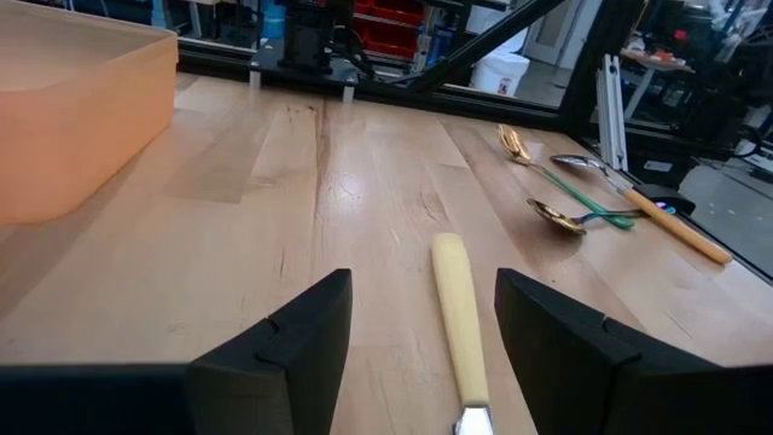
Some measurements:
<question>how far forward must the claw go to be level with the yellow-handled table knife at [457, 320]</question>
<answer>5.7 centimeters</answer>
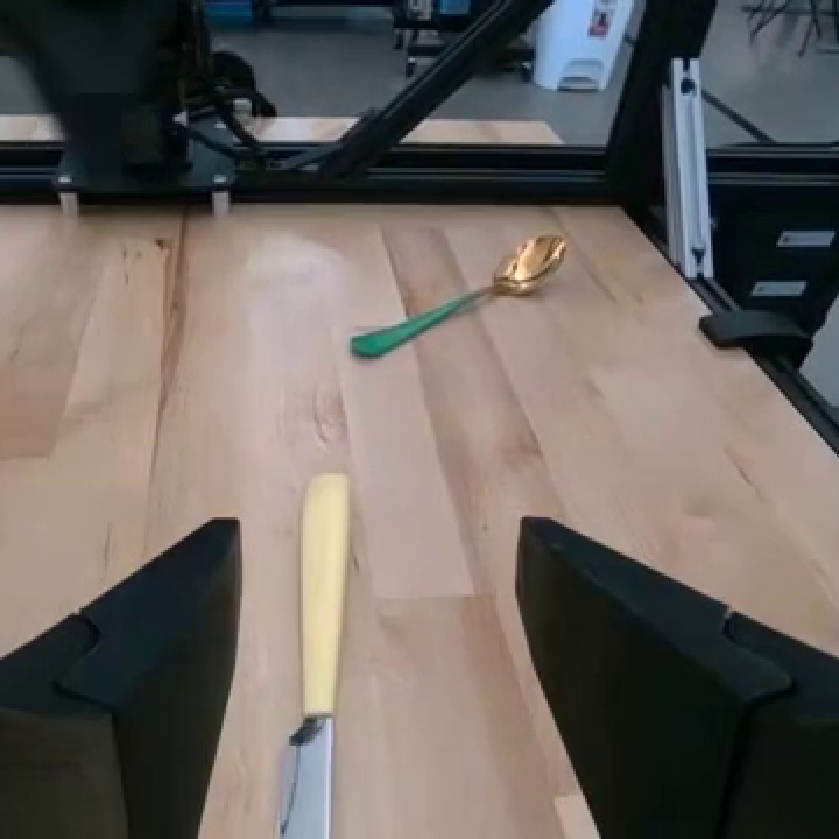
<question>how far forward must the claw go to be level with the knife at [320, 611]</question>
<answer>14.6 centimeters</answer>
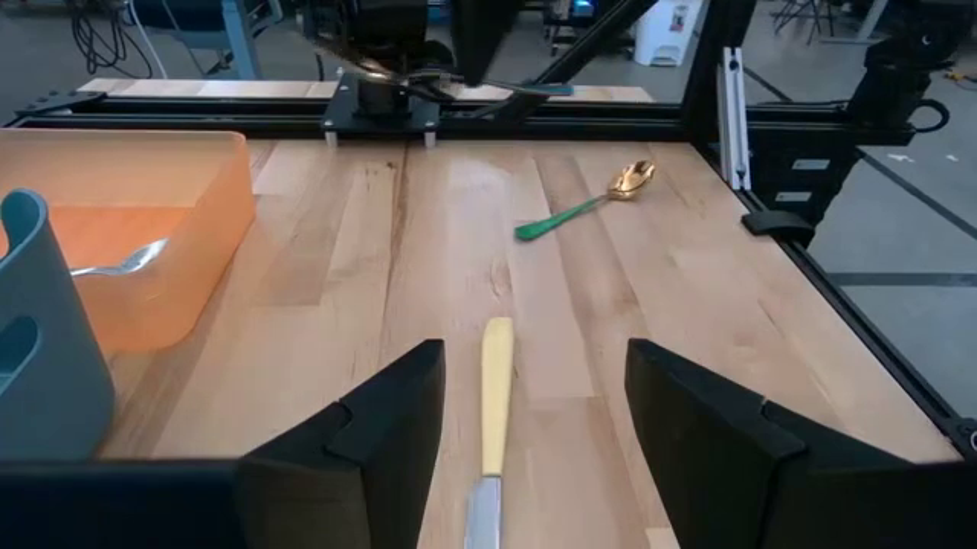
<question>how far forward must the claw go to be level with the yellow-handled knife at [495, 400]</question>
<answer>14.9 centimeters</answer>
